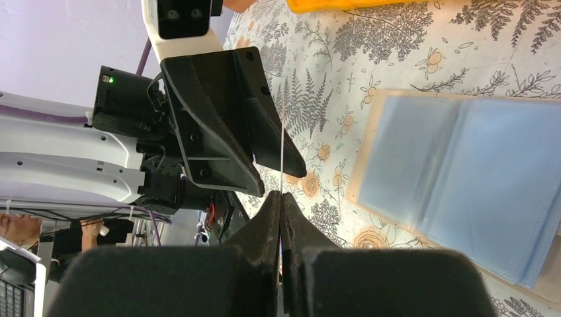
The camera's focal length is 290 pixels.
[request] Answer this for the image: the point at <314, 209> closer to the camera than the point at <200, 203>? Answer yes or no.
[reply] Yes
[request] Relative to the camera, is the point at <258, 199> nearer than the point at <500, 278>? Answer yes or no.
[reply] No
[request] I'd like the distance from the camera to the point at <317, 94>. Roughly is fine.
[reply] 13in
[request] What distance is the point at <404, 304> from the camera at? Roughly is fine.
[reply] 1in
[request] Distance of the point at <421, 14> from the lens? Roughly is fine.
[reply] 9in
